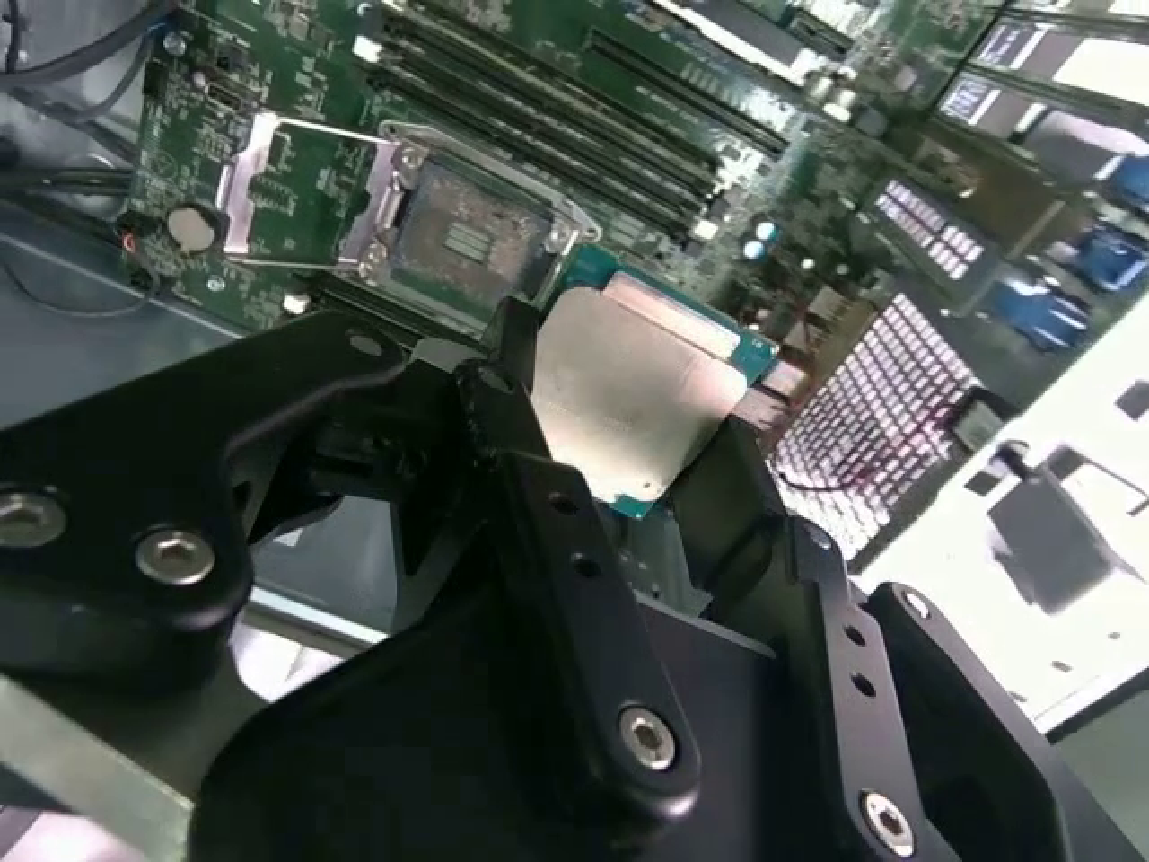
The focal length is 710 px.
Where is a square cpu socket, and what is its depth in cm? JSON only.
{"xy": [469, 241], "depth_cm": 31.7}
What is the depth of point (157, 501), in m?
0.066
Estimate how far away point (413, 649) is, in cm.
7.1
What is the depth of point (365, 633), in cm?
24.3
